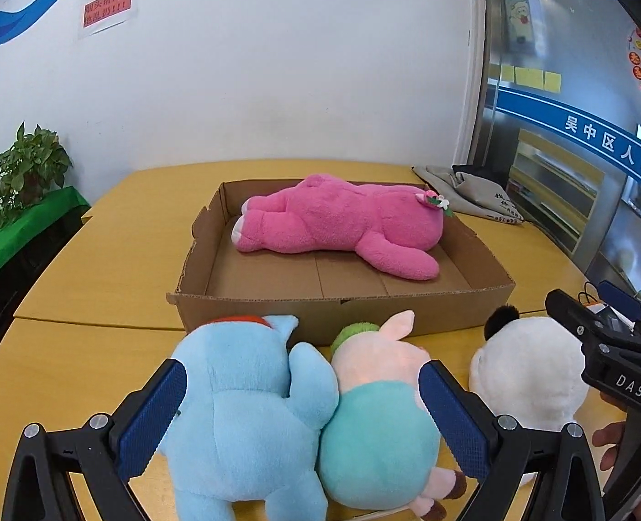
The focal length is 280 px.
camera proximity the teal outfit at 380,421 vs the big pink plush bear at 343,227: The teal outfit
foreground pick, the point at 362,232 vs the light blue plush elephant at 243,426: The light blue plush elephant at 243,426
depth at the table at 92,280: 38.6 cm
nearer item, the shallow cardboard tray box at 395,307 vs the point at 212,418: The point at 212,418
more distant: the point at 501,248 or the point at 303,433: The point at 501,248
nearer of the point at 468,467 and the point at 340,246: The point at 468,467
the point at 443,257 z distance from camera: 51.3 cm
